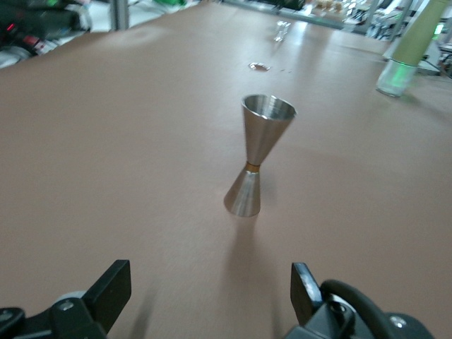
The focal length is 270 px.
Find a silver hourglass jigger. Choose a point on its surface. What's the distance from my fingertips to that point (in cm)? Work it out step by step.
Where the fingertips would meet: at (210, 276), depth ≈ 16.4 cm
Silver hourglass jigger: at (256, 152), depth ≈ 25.0 cm
Forward = object depth - fingertip depth = 25.0 - 16.4 = 8.6 cm
Right of the fingertips ≈ 3.6 cm
Down from the fingertips ≈ -8.0 cm
Distance = √(forward² + right² + down²) = √(8.6² + 3.6² + (-8.0)²) = 12.3 cm
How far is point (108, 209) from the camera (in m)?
0.267
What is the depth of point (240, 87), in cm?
59.7
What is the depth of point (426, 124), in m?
0.614
